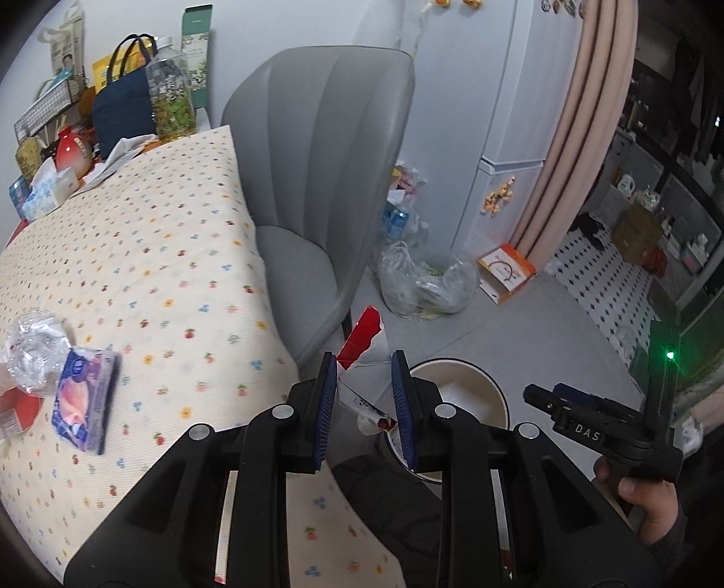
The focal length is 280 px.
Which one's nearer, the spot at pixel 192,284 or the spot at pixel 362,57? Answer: the spot at pixel 192,284
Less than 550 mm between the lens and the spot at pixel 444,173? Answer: nope
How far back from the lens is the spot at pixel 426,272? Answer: 964 mm
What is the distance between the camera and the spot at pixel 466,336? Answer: 1031 mm
